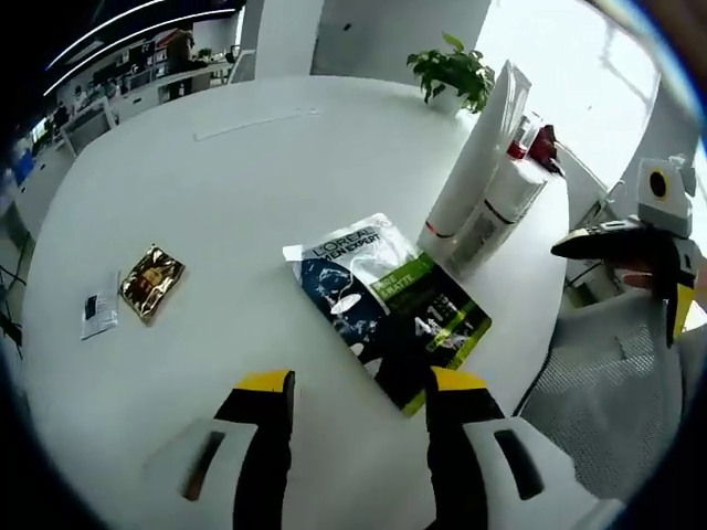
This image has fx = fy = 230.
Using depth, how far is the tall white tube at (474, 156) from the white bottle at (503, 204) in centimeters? Roughly 4.3 cm in a straight line.
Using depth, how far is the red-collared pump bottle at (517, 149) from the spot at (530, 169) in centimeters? Roughly 2.1 cm in a straight line.
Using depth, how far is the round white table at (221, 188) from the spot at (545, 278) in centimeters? Roughly 44.1 cm in a straight line.
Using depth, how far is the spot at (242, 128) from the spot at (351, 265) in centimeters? Roughly 36.0 cm in a straight line.
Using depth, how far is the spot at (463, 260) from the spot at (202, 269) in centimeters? Roughly 23.1 cm in a straight line.
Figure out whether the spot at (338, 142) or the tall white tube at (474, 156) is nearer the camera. Should be the tall white tube at (474, 156).
